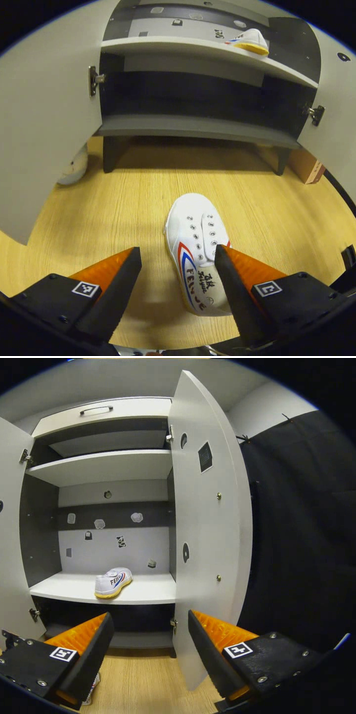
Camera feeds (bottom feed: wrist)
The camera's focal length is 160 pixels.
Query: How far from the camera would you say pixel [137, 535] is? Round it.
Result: Approximately 67 centimeters
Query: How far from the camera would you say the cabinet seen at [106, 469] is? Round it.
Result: Approximately 48 centimeters
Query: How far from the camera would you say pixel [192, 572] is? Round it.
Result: Approximately 27 centimeters
